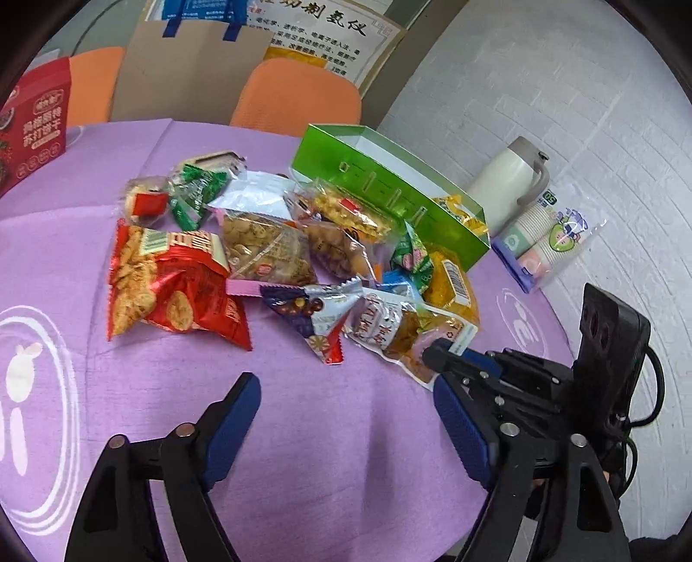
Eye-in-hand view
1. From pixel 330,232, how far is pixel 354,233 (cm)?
1.9
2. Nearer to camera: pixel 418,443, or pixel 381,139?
pixel 418,443
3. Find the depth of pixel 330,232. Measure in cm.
19.5
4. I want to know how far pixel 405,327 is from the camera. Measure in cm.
17.8
